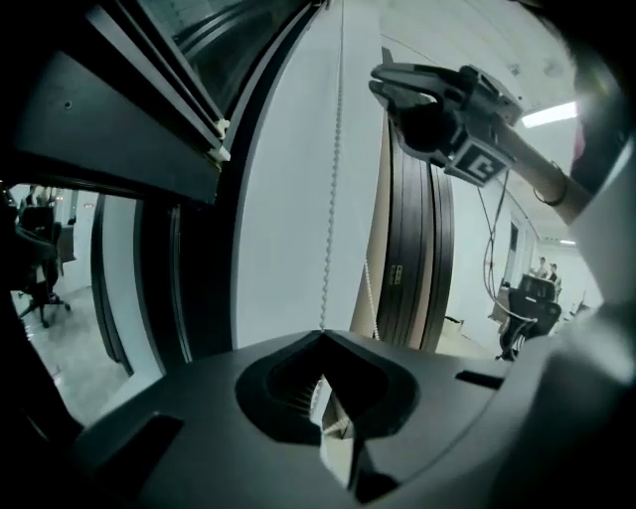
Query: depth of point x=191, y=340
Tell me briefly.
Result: 24.9 cm or so.
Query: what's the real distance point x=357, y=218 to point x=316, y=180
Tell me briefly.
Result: 10.7 cm or so.
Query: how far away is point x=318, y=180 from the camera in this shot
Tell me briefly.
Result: Depth: 26.0 cm.
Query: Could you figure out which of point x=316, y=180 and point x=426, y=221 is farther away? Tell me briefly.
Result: Point x=426, y=221, by depth.
